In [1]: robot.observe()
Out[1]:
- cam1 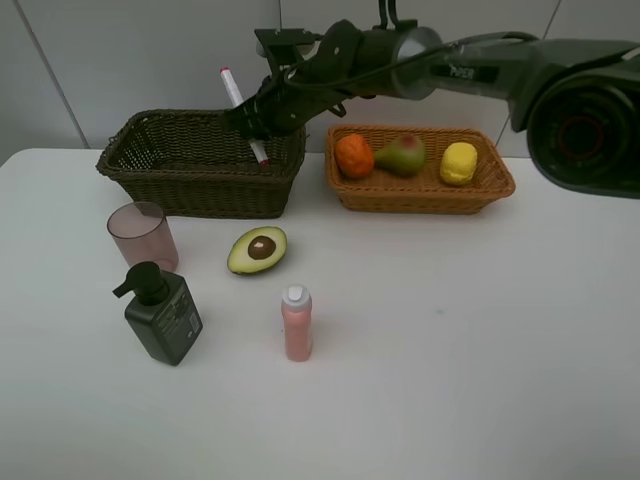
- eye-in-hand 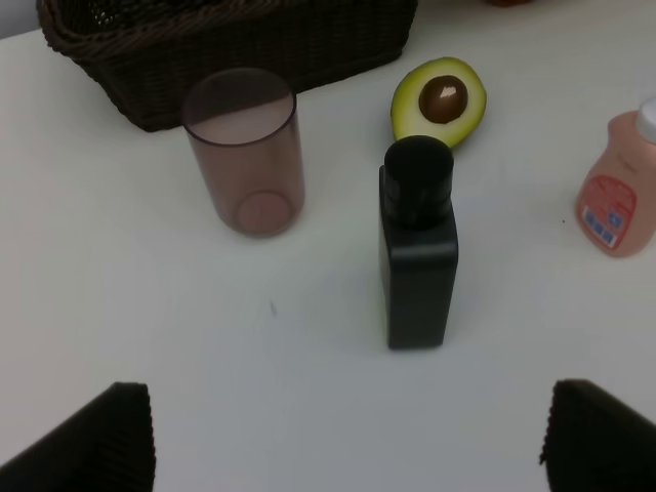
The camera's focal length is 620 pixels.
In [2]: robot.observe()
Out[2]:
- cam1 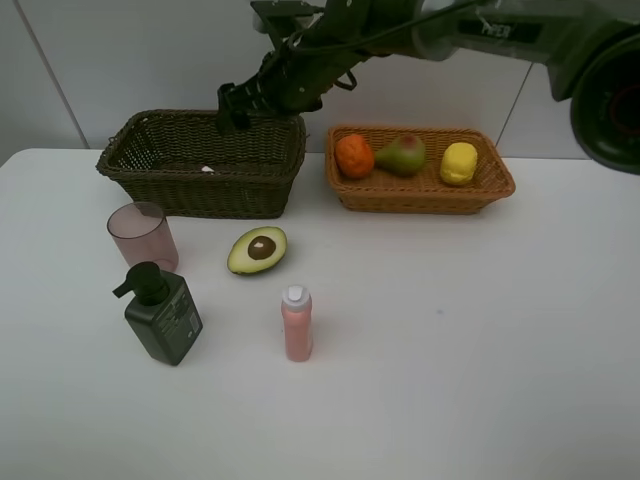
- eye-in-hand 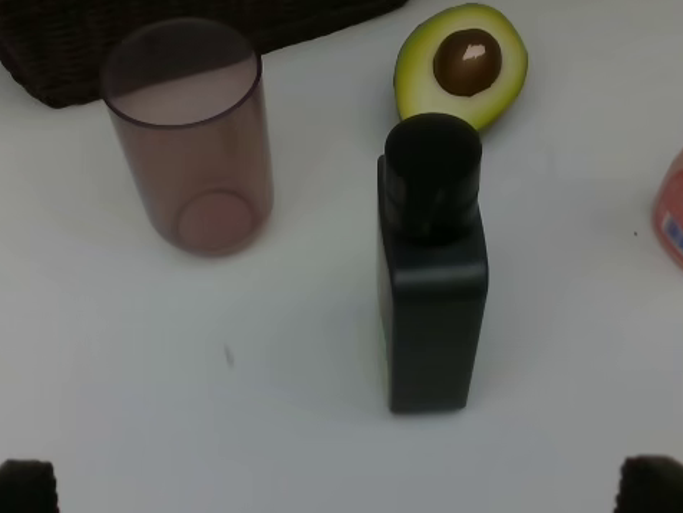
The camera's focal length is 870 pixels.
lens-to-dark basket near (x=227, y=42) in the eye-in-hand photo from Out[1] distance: 447 millimetres.
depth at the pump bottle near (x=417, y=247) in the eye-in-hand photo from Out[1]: 294 millimetres.
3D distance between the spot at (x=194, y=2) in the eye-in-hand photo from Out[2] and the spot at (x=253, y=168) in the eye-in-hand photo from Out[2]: 128 millimetres.
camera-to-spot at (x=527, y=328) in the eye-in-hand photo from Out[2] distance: 409 millimetres.
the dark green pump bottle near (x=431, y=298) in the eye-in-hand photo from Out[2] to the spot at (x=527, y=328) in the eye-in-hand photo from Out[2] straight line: 125 millimetres.
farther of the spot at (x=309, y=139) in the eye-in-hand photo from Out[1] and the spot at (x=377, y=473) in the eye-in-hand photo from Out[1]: The spot at (x=309, y=139) in the eye-in-hand photo from Out[1].
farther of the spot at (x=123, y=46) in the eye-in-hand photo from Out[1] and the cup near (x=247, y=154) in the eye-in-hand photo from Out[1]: The spot at (x=123, y=46) in the eye-in-hand photo from Out[1].
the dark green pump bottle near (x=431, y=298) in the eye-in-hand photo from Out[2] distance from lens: 298 millimetres.
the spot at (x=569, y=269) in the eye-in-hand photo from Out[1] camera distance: 415 millimetres.
